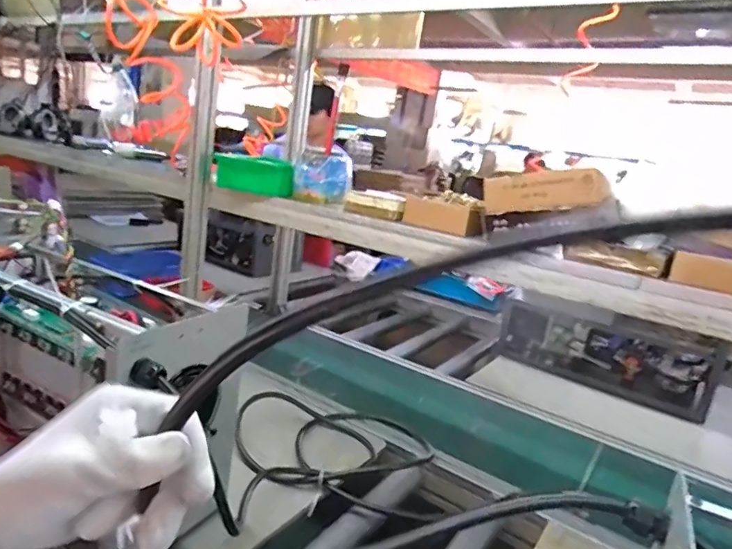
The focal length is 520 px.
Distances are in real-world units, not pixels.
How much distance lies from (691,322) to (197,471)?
0.733 meters

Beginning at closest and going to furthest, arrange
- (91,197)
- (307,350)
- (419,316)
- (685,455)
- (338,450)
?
(338,450), (685,455), (307,350), (419,316), (91,197)

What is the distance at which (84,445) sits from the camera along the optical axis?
0.249m

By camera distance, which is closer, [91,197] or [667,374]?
[667,374]

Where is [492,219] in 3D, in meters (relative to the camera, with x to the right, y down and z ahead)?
(0.210, -0.092, 0.897)

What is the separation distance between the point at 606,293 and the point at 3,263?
95.2cm

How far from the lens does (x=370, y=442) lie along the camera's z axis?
99.2 centimetres

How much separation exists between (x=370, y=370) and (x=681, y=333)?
2.610 feet

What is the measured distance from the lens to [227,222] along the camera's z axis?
6.700 ft

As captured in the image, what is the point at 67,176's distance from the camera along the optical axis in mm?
2213

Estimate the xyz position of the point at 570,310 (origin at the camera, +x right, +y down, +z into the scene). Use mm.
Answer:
(567, 101, 1505)

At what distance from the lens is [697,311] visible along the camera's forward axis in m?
0.763

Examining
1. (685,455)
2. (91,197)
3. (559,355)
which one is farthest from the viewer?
(91,197)

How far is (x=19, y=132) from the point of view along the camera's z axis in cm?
211.4

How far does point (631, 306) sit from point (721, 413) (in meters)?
0.830

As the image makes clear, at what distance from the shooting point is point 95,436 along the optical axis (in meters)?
0.250

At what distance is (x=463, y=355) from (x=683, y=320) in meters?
0.877

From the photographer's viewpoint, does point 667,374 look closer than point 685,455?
No

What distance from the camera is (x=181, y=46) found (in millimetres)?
938

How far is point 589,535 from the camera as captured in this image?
0.832 m

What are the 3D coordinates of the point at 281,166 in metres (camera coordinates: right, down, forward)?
(-0.193, -0.243, 1.163)

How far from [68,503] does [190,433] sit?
65mm
